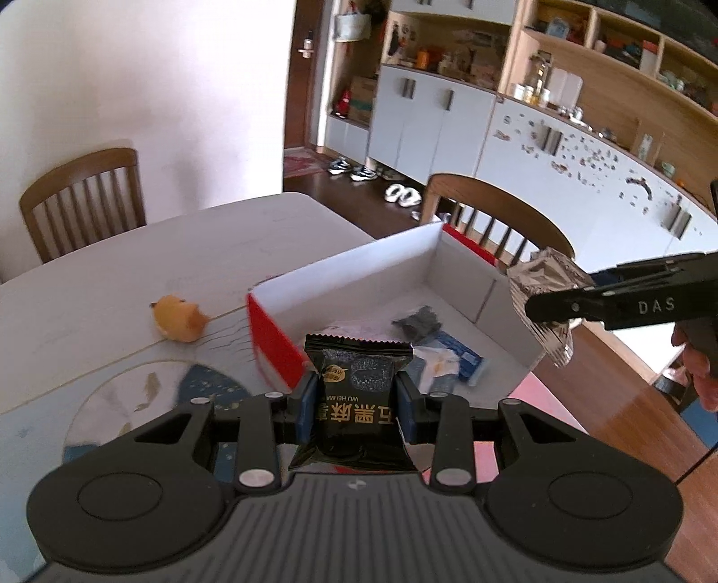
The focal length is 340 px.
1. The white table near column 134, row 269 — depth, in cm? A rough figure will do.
Roughly 43 cm
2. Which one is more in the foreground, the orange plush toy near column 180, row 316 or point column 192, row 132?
The orange plush toy near column 180, row 316
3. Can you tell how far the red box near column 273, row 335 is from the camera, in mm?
Roughly 266 mm
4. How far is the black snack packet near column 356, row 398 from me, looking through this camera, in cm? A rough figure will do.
Roughly 12 cm
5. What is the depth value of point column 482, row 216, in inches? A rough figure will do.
Roughly 47 in
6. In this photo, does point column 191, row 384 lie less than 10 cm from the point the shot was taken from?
No
